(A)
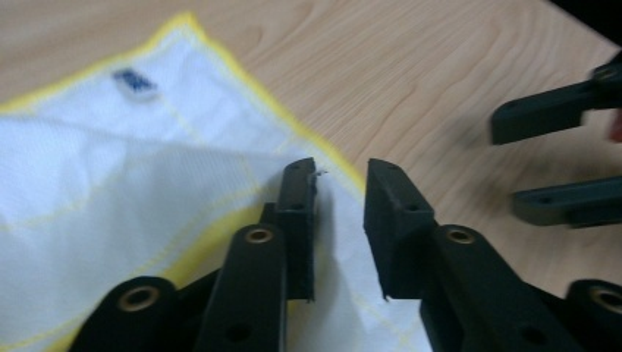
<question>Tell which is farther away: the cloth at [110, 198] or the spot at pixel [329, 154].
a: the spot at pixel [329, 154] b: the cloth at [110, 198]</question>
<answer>a</answer>
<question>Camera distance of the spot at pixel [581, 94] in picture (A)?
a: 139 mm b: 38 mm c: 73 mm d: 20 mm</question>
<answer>a</answer>
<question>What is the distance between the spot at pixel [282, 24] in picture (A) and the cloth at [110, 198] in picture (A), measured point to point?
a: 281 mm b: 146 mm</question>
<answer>b</answer>
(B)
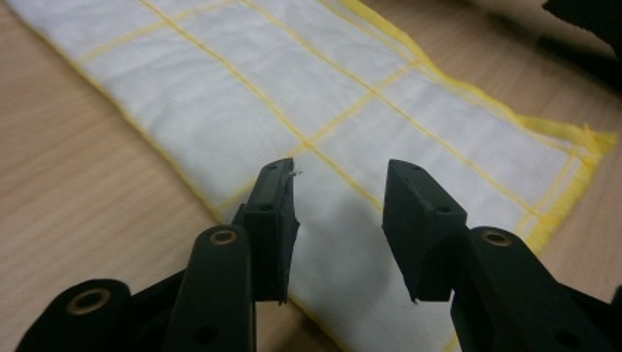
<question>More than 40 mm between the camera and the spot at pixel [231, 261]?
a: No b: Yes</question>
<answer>b</answer>
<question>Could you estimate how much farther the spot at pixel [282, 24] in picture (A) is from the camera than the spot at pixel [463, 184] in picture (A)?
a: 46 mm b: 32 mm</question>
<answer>b</answer>
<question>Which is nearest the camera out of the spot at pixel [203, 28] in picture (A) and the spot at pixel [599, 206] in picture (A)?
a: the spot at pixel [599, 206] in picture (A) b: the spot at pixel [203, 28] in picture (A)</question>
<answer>a</answer>
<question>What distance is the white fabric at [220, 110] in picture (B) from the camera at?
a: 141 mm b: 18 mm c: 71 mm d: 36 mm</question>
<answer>a</answer>
